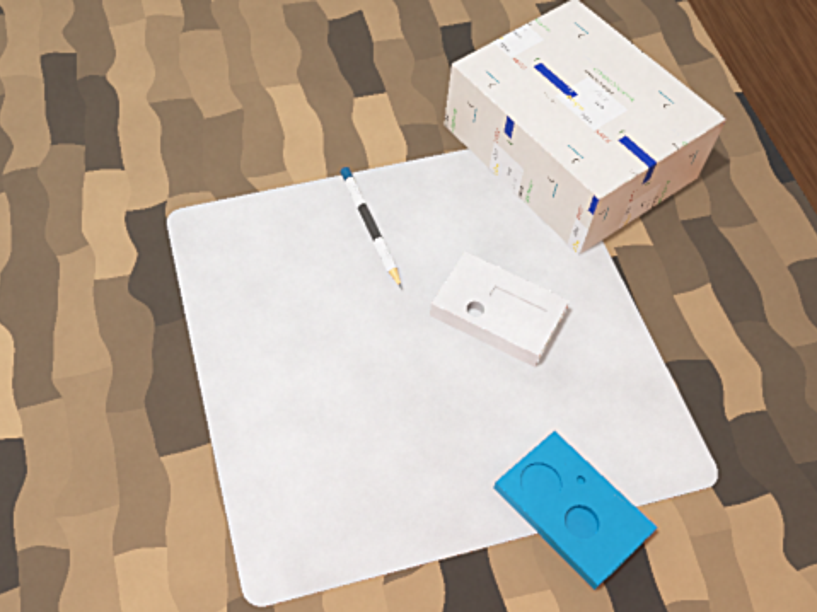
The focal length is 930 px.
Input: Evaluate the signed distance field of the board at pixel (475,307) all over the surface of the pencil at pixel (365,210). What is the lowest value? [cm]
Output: 2.8 centimeters.
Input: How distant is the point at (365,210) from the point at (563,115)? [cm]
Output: 17.0 centimeters.
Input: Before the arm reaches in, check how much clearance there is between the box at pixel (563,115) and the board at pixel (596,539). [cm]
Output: 16.0 centimeters.
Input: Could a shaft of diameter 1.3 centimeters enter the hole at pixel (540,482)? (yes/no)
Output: Yes.
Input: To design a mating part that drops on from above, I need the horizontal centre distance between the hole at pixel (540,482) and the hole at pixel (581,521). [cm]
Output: 3.6 centimeters.
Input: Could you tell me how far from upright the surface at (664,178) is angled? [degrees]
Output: 0°.
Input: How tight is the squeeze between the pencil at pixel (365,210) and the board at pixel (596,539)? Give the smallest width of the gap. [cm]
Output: 15.8 centimeters.
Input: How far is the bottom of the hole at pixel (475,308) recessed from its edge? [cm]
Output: 1.1 centimeters.
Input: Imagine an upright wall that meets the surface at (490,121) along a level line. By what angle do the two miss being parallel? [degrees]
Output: 0°.
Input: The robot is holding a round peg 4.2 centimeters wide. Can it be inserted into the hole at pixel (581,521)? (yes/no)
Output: No.
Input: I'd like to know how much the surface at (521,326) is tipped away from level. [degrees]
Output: 0°.
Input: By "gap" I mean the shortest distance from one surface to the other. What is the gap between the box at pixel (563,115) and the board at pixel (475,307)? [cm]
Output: 5.4 centimeters.
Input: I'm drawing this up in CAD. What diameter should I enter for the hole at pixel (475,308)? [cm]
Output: 1.4 centimeters.
